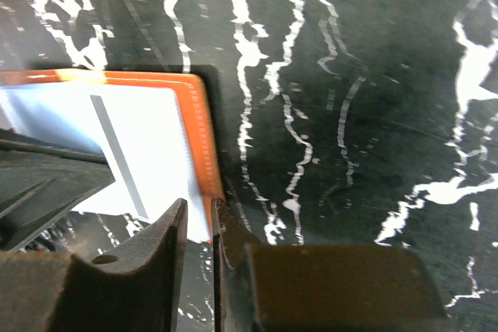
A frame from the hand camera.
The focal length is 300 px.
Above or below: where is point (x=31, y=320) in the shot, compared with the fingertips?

below

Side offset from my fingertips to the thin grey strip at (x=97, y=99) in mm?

left by 51

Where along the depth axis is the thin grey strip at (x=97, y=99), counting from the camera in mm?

154

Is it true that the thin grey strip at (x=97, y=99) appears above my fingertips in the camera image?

yes

